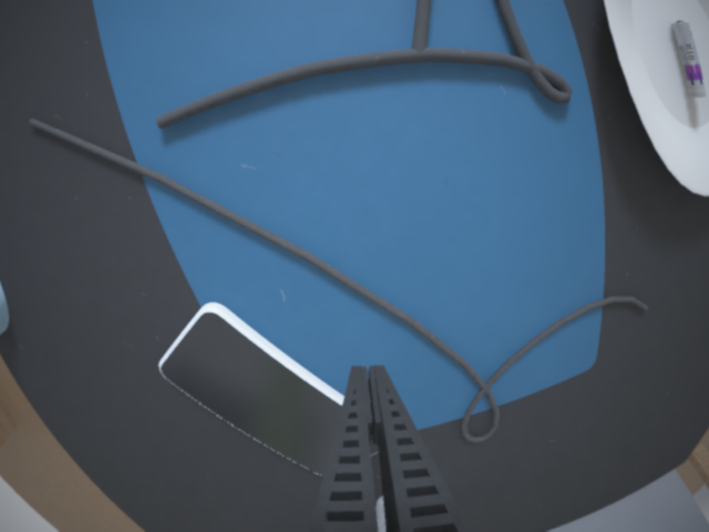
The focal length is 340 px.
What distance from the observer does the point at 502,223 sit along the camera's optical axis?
0.541 ft

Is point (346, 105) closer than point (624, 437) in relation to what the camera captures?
Yes

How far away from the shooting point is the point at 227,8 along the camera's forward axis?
0.121 m

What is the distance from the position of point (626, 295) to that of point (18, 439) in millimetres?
3025

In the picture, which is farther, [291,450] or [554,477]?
[554,477]

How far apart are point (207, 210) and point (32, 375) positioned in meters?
0.282

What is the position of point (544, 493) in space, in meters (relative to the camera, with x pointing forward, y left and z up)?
(0.284, -0.219, -0.260)

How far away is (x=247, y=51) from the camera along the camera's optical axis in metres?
0.131

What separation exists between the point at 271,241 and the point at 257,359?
0.236 ft

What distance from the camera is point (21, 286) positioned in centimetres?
17.6

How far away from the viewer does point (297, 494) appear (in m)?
0.259

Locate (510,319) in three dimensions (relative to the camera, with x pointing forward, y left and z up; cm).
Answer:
(18.7, -9.4, -3.2)

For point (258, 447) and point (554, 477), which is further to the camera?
point (554, 477)

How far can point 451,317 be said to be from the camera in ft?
0.609

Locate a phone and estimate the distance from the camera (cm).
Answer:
(255, 387), 19.4 cm

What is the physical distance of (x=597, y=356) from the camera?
0.204 m

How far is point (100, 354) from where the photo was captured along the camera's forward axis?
19.7cm

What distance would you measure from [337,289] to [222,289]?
64 millimetres
